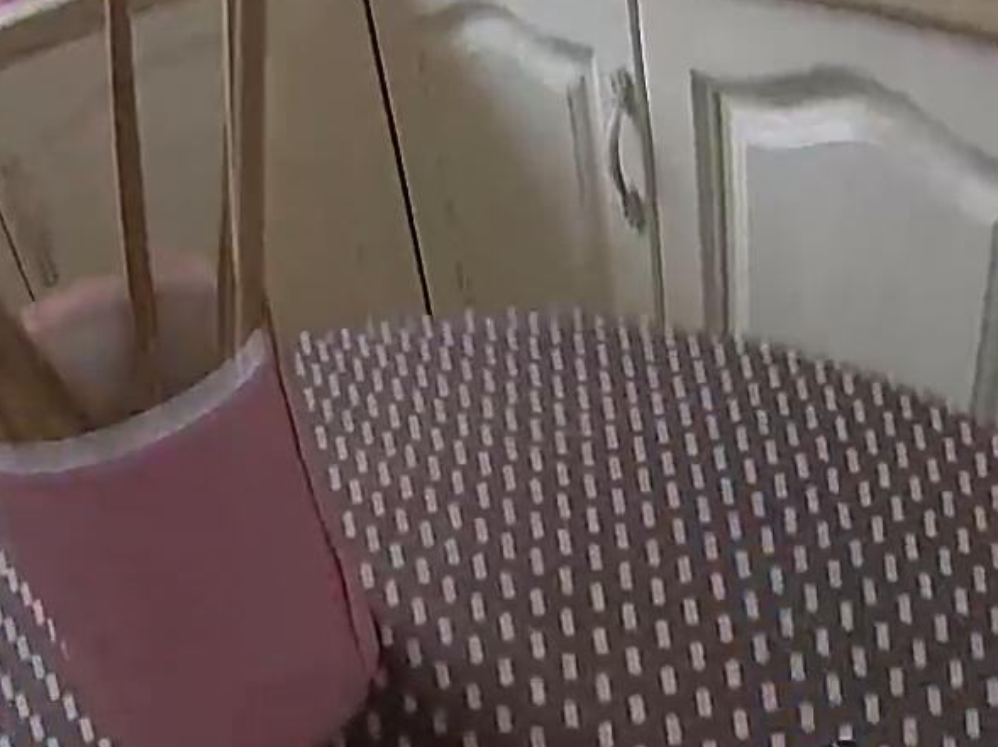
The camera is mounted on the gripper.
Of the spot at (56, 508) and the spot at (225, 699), the spot at (56, 508) is higher.
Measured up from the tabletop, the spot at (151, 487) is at 10 centimetres.
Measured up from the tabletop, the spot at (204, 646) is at 5 centimetres.
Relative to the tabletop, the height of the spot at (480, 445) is 0 centimetres.
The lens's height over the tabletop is 22 centimetres.
